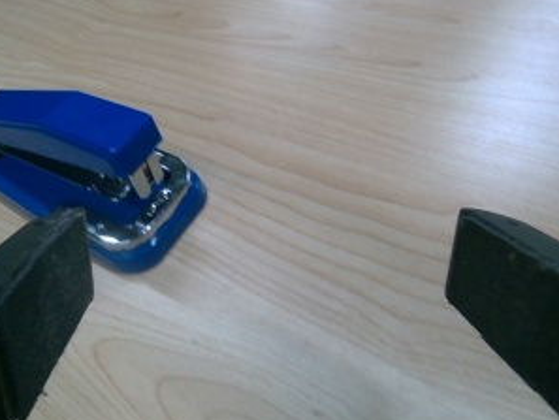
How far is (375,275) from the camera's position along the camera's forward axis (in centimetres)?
16.7

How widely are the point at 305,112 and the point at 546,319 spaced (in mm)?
174

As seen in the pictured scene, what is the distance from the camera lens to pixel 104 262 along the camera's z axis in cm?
17.0

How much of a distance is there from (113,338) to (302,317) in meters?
0.072

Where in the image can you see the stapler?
[78, 172]

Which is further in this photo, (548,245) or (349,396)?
(349,396)

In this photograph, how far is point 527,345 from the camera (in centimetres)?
7.9

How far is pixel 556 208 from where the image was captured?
18.7 cm

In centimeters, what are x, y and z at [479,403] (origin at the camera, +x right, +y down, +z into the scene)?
(6.4, 6.2, 13.9)

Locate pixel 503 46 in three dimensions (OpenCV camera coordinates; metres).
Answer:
(0.136, -0.100, 0.263)

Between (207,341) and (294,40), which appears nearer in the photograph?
(207,341)

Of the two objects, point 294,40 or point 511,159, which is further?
point 294,40

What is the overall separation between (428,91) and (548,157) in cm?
6.8

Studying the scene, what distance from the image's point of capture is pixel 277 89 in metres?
0.243

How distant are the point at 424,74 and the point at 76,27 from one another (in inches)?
9.98

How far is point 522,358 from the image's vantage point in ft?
0.263

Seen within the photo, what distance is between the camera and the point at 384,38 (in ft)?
0.895

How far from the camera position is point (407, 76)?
248mm
